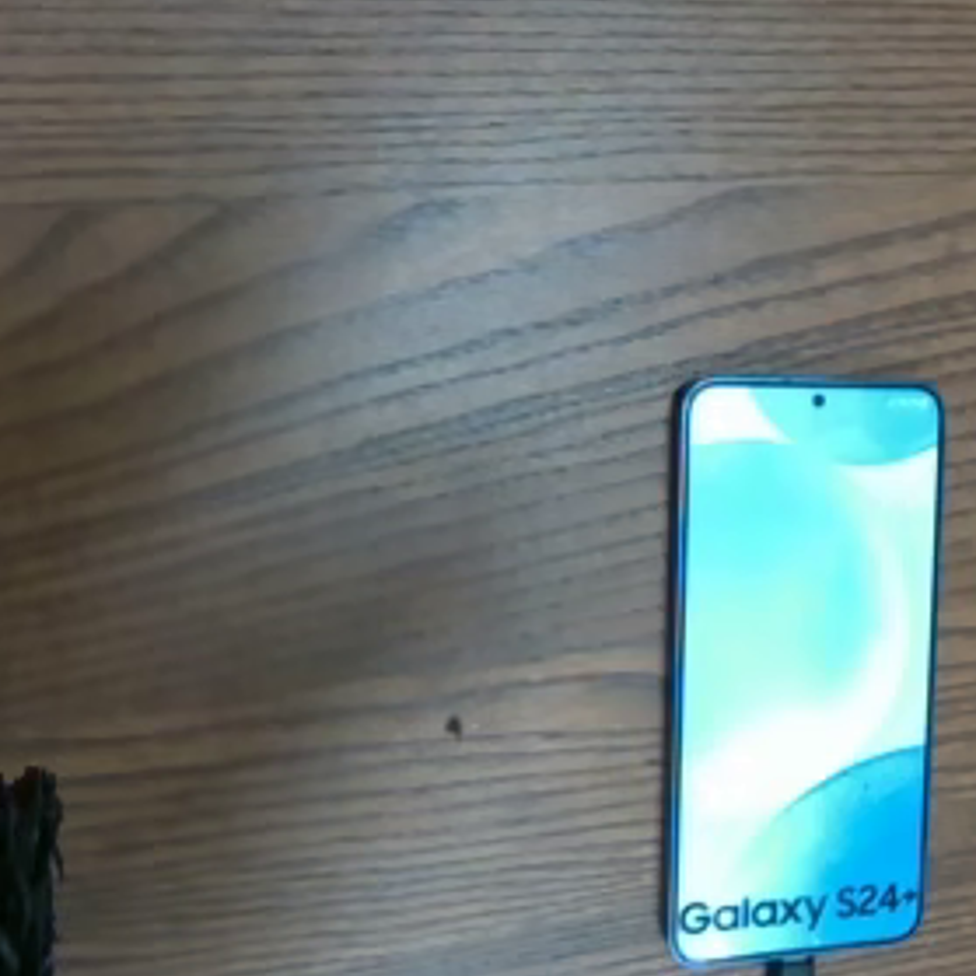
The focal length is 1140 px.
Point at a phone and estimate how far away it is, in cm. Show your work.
Pixel: (806, 515)
Endpoints: (795, 952), (812, 382)
Size in the image = √((812 − 795)² + (952 − 382)²) = 570 px
True size ≈ 15.6 cm
Depth = focal length × true size ÷ size in the image = 1140 × 15.6 ÷ 570 = 31.2 cm
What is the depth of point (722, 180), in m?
0.30
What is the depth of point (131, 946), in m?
0.28
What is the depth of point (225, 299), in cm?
27.0
